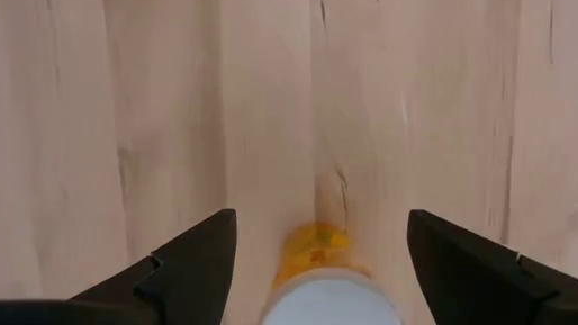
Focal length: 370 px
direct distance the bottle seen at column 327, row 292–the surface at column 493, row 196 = 10.4 centimetres
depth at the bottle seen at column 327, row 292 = 10.7 centimetres
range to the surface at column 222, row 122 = 16.2 centimetres
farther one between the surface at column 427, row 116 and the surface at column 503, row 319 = the surface at column 427, row 116
